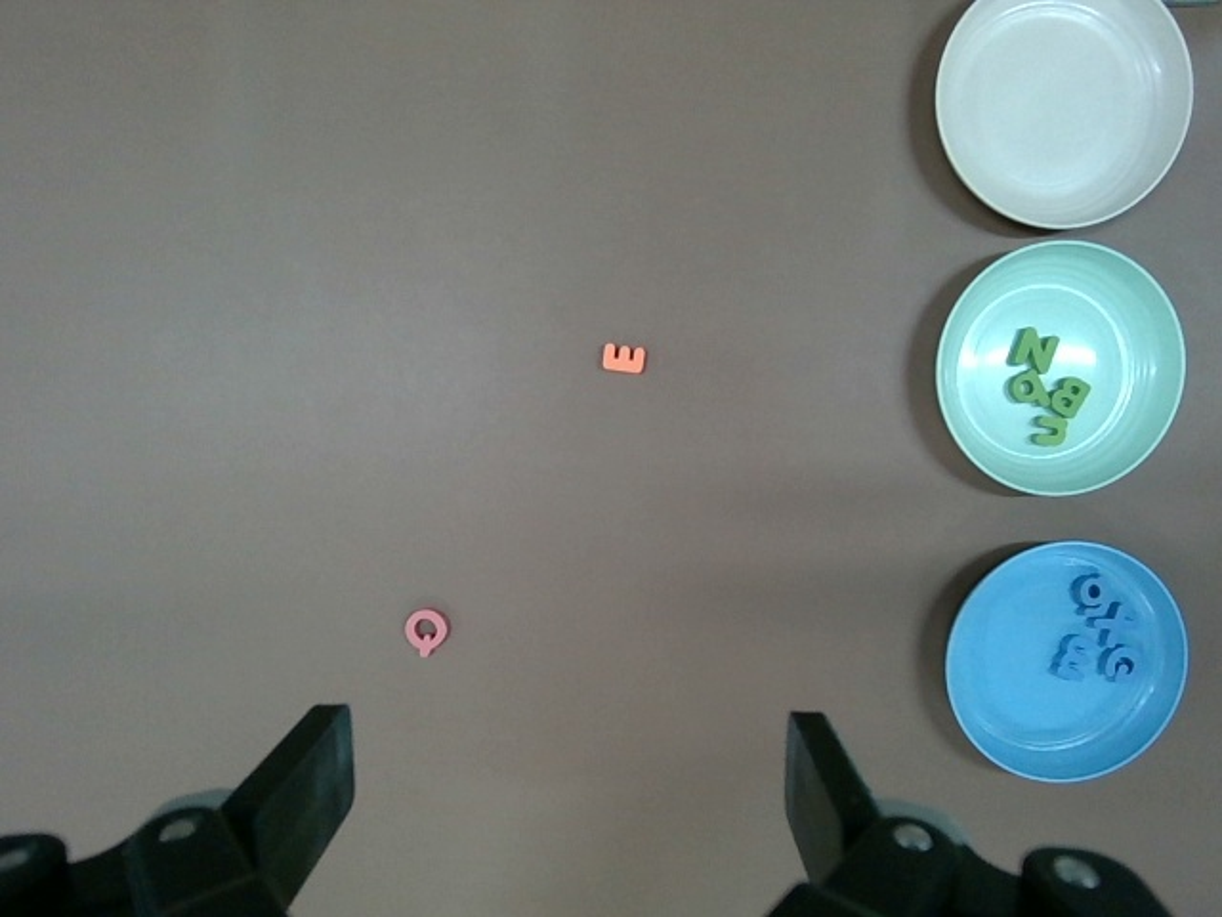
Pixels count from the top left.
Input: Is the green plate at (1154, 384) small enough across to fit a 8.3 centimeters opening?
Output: Nope.
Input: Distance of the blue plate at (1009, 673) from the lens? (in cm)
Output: 60.7 centimeters.
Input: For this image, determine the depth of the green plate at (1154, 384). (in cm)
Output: 58.4 centimeters.
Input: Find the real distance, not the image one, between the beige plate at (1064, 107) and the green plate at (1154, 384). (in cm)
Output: 23.1 centimeters.
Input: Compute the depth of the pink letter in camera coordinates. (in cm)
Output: 59.9 centimeters.
